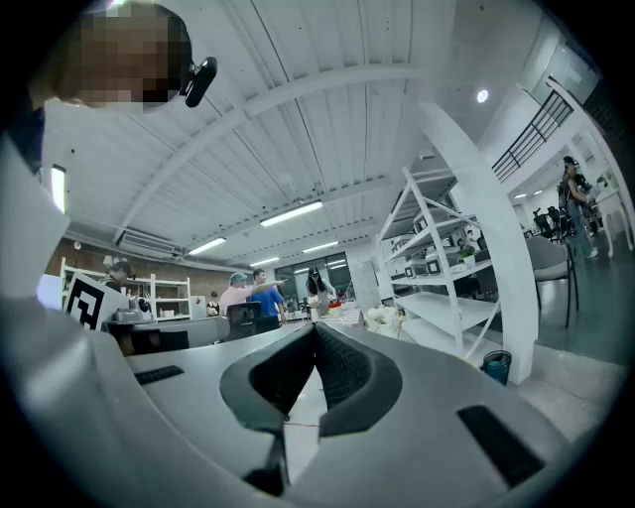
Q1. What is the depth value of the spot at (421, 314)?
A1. 1.53m

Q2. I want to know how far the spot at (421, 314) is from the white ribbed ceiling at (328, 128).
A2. 2.52m

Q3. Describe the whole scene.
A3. A gripper with dark, textured fingers is in the foreground of a spacious indoor room with a white ribbed ceiling and long ceiling lights. Several people are in the background, and a person with a pixelated face is at the upper left. White shelves stand on both sides, with a chair and a railing on the right.

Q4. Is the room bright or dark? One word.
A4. Bright

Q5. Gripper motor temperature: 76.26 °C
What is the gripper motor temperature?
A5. The gripper motor temperature is 76.26 °C.

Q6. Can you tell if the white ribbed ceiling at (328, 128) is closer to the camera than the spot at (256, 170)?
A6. Yes

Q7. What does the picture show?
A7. A fisheye view from a gripper shows a large white workshop or office space with people, shelves and chairs.

